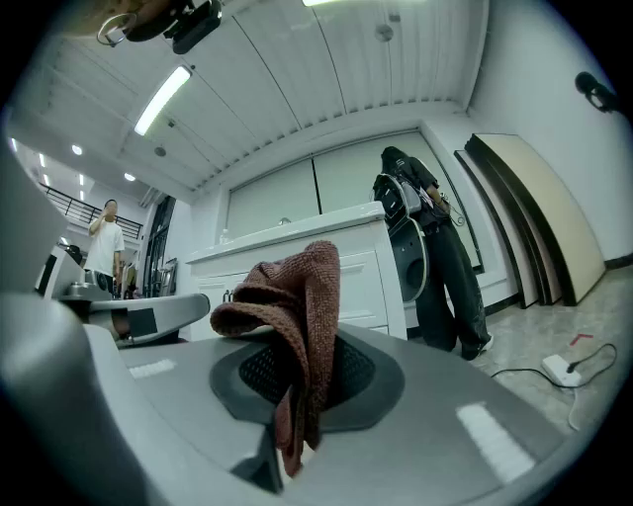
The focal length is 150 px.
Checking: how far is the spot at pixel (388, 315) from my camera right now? About 382 millimeters.
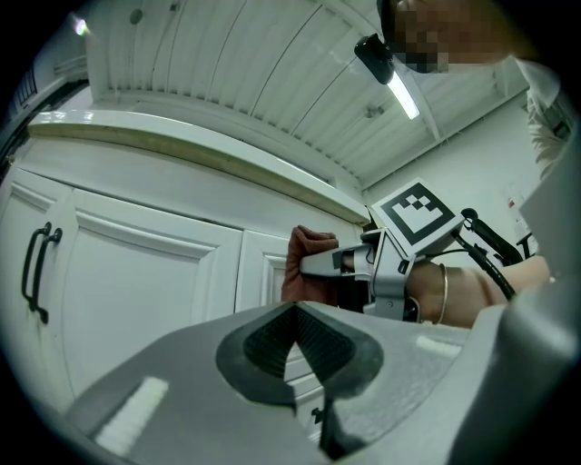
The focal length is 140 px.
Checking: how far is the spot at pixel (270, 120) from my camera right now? About 1802 millimeters.
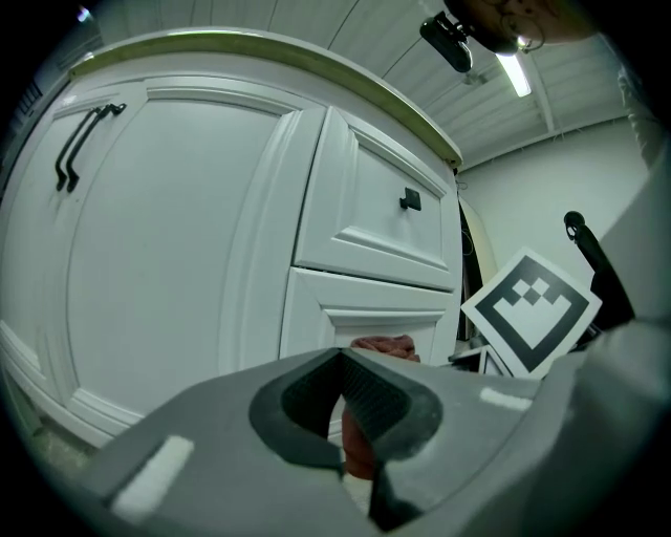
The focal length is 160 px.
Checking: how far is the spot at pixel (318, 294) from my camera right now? About 140 millimeters.
